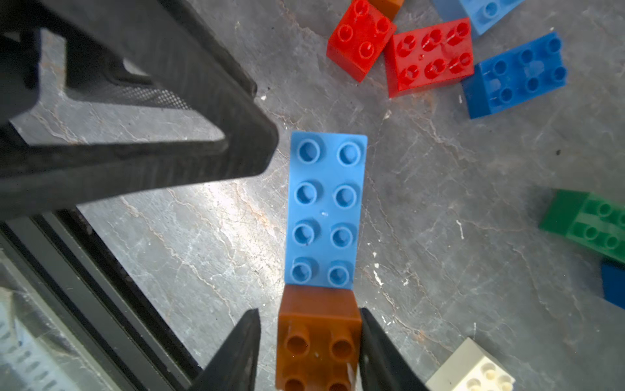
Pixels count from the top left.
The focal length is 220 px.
### How far must the end effector travel sideways and vertically to aim directly at the blue brick @ x=326, y=168?
0.3 inches right, then 2.2 inches up

### How far forward, along the gripper's axis, is the blue brick @ x=326, y=168 from the tips of the jaws?
0.9 inches

### The gripper tips — how far from the orange brick @ x=320, y=322?
0.7 inches

